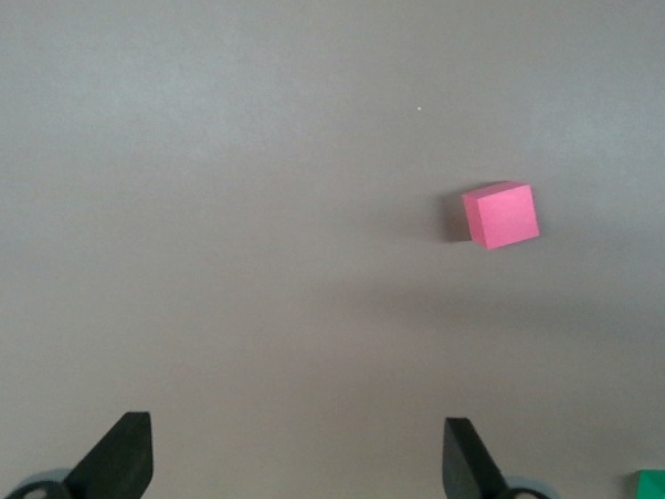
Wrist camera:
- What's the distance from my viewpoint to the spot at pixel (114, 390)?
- about 64.6 cm
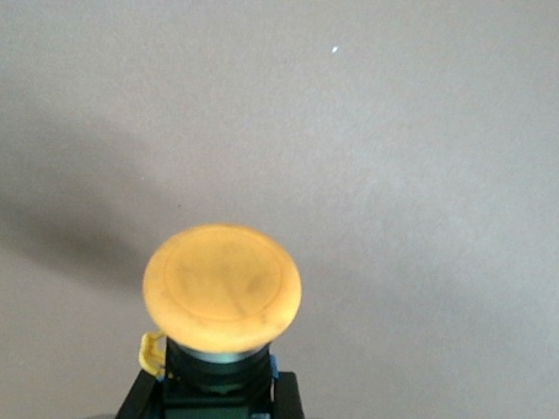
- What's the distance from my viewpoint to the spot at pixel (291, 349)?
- about 26.9 cm
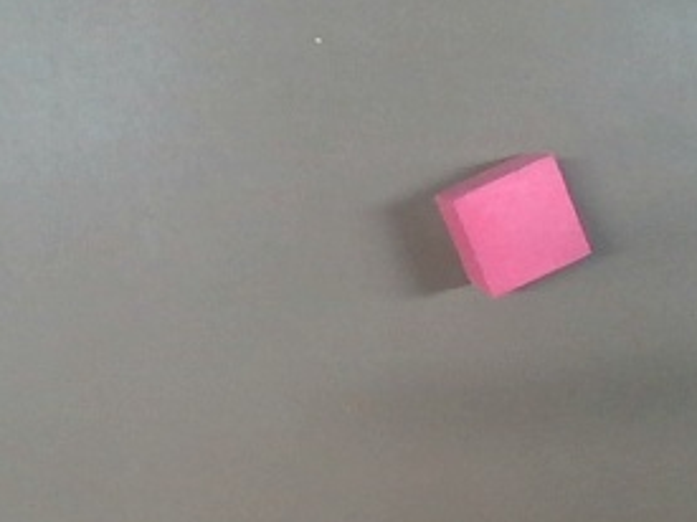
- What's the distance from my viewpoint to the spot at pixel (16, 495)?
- about 60.0 cm
